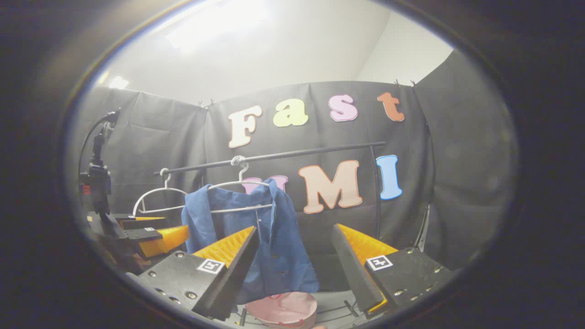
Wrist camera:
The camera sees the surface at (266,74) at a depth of 103.9 cm.
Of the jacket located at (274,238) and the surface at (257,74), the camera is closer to the jacket located at (274,238).
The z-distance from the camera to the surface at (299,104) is 92.4 cm.
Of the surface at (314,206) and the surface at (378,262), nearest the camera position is the surface at (378,262).
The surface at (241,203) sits 42.6 cm from the camera.
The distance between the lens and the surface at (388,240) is 68.4 cm.
